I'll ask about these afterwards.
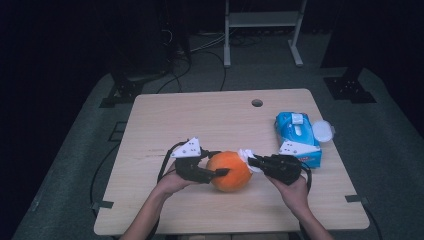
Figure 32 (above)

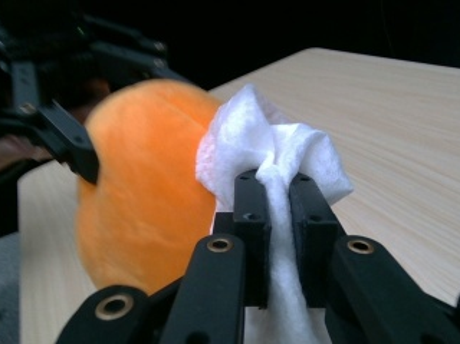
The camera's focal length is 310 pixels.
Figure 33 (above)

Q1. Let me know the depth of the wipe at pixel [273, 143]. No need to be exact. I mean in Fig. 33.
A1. I'd say 11cm.

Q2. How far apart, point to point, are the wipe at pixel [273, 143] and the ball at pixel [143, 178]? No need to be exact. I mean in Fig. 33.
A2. ~5cm

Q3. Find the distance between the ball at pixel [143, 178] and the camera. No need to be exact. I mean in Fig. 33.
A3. Depth: 11cm.

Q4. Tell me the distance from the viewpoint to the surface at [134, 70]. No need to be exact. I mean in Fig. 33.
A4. 18cm from the camera.

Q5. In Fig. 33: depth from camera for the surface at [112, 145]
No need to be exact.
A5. Maybe 11cm.

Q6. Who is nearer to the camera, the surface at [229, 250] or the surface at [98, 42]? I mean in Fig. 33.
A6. The nearer one is the surface at [229, 250].

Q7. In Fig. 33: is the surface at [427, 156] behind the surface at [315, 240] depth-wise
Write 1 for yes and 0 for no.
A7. 1

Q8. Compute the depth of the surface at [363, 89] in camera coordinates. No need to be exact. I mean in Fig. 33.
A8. About 45cm.

